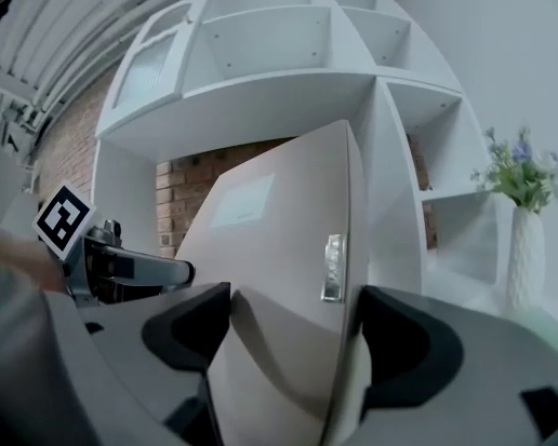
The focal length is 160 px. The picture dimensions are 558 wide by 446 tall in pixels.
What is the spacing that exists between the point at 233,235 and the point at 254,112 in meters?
0.35

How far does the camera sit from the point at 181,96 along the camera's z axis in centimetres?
25.1

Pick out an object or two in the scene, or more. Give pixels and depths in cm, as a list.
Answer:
- small metal clip (334,267): 7.3 cm
- folder (278,254): 9.5 cm

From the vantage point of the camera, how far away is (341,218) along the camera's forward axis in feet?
0.27

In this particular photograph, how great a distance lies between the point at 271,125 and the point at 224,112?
0.438ft

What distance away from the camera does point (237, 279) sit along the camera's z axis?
104mm

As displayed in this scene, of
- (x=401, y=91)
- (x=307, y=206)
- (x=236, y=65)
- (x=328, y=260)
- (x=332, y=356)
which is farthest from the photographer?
(x=236, y=65)

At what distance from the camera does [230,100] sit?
0.29 meters

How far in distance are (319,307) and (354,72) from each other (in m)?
0.38

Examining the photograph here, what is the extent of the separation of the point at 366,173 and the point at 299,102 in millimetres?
246

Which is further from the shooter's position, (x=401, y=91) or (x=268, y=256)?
(x=401, y=91)

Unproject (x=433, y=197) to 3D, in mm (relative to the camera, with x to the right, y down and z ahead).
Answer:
(264, -39, 210)

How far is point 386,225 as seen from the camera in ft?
1.05

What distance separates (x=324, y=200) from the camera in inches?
3.67

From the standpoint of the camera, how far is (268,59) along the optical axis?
1.378ft

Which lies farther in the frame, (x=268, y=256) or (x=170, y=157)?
(x=170, y=157)

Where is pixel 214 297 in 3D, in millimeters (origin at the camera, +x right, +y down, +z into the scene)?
(-32, 37, 76)

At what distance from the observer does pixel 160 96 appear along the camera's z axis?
0.24 metres
